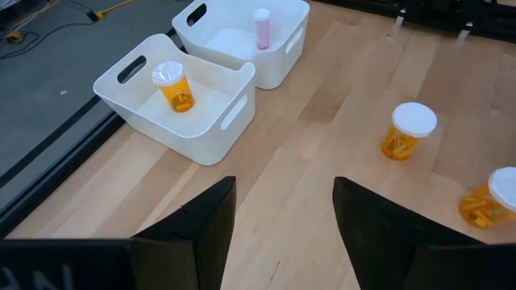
How much farther forward along the gripper's axis is the pink bottle @ (262, 28) than the fingertips? 0.395 metres
Which way must you shift to be aligned with the orange bottle @ (173, 84): left or right? Left
gripper cam: up or down to line up with the orange bottle @ (173, 84)? Up
side-to-side offset of the pink bottle @ (262, 28) from fingertips Left by 0.008 metres
i need the depth for the orange bottle @ (173, 84) 0.361 metres
Vertical offset of the pink bottle @ (262, 28) w.r.t. gripper axis, end-effector frame. Up by 0.095 metres
